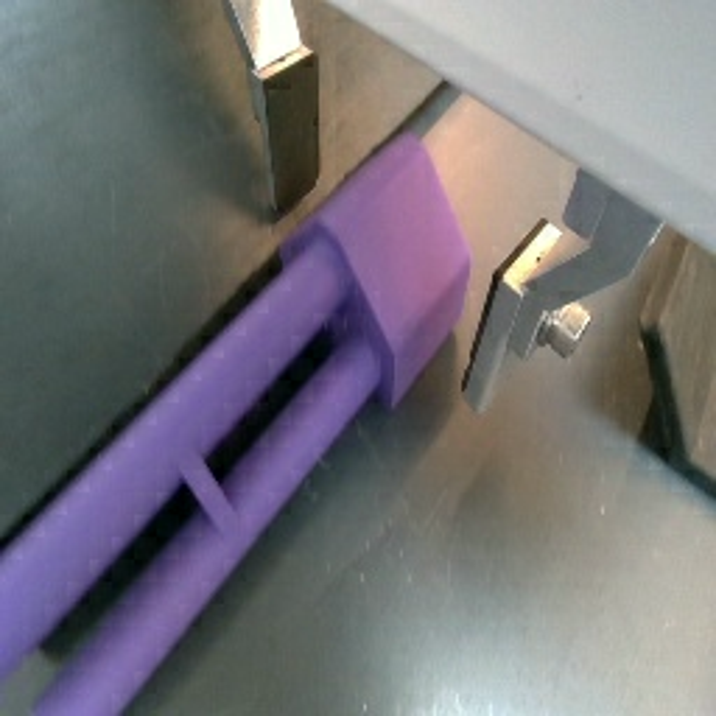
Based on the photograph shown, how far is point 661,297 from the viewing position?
128 mm

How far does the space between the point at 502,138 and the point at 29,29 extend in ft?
0.657

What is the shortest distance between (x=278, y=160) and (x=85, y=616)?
122 mm

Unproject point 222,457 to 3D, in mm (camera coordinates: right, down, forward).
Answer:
(-41, 24, 142)

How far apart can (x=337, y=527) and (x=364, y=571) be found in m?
0.013

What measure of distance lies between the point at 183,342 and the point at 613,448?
0.149 meters

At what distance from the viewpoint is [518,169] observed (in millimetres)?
215

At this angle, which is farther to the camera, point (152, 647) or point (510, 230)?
point (510, 230)

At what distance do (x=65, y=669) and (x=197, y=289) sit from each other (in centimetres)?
9.1

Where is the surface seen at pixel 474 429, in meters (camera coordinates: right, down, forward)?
(0.042, 0.018, 0.149)

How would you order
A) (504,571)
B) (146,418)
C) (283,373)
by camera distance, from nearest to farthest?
(146,418)
(504,571)
(283,373)

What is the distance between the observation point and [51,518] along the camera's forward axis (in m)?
0.093

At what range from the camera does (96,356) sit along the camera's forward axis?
0.136 meters

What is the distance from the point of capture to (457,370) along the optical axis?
0.525 ft

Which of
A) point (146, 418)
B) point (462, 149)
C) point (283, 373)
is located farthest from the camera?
point (462, 149)

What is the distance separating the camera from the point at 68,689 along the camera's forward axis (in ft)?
0.332

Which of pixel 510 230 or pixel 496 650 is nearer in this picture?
pixel 496 650

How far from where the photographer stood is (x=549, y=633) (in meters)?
0.120

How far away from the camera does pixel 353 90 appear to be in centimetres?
19.8

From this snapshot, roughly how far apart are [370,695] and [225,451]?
7.0 cm

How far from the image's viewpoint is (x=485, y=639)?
0.392 feet

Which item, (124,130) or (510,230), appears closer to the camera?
(124,130)

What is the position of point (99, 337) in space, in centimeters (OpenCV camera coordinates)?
(-7.9, -0.6, 13.7)
